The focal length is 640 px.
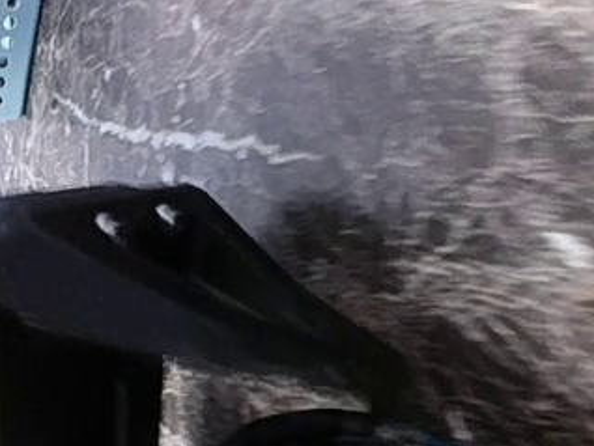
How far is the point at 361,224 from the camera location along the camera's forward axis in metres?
0.139

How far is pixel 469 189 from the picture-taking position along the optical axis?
0.375ft

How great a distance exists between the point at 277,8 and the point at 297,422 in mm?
110

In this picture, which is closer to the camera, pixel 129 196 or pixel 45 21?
pixel 129 196

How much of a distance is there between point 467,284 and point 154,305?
0.057m

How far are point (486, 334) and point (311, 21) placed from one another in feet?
0.299

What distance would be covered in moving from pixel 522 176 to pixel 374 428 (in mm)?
55

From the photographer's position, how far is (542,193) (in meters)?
0.101

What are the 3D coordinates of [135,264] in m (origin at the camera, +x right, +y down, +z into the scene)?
(-0.030, 0.007, 0.115)

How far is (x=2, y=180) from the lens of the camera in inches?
21.21

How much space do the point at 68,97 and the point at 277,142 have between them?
0.228m

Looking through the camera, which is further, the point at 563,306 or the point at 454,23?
the point at 454,23

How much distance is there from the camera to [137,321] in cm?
11.2

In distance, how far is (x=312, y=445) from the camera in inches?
4.45

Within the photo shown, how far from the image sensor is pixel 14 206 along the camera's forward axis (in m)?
0.116

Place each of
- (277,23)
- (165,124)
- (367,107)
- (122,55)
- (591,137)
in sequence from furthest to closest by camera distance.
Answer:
1. (122,55)
2. (165,124)
3. (277,23)
4. (367,107)
5. (591,137)

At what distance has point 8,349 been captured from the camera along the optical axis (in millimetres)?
122

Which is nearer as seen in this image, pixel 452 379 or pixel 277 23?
pixel 452 379

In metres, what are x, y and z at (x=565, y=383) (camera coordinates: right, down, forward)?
(0.044, 0.025, 0.095)

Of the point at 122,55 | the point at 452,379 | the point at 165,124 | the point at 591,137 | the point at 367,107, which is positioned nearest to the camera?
the point at 591,137

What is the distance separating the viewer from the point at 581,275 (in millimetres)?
94

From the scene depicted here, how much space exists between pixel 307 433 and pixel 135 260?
0.151 ft

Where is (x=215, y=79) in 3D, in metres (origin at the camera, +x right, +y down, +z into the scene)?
(-0.026, -0.046, 0.198)
